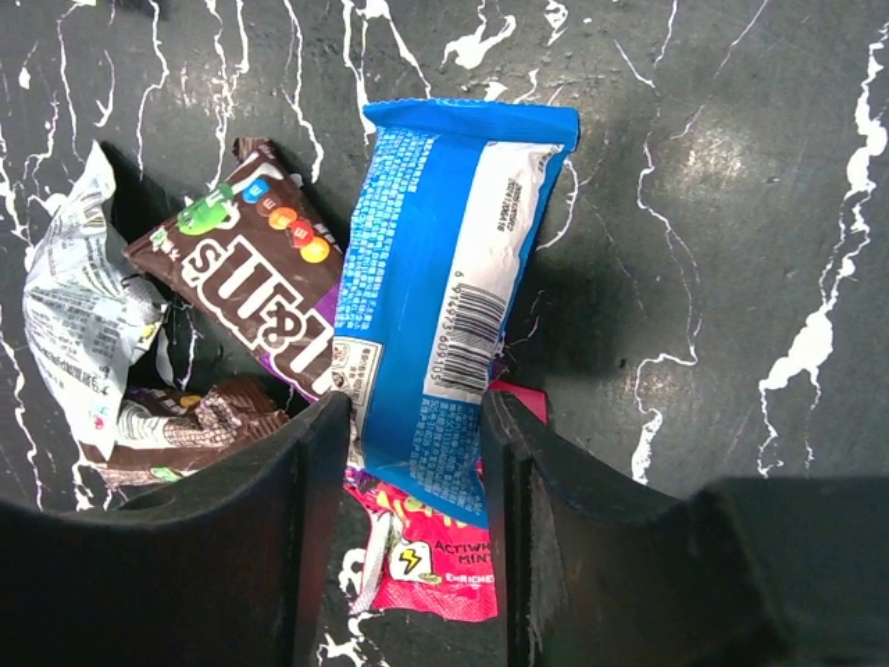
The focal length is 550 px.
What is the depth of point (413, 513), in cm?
20.2
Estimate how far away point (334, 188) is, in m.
0.191
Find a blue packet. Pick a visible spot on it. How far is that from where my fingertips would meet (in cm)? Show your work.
Where the fingertips would meet: at (415, 400), depth ~ 14.9 cm
Blue packet: at (464, 170), depth ~ 15.5 cm
Forward = object depth - fingertip depth = 15.5 - 14.9 = 0.6 cm
Right of the fingertips ~ 1.3 cm
Down from the fingertips ~ -6.4 cm
Straight-line distance = sqrt(forward**2 + right**2 + down**2) = sqrt(0.6**2 + 1.3**2 + (-6.4)**2) = 6.6 cm
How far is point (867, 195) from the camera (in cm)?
14.9
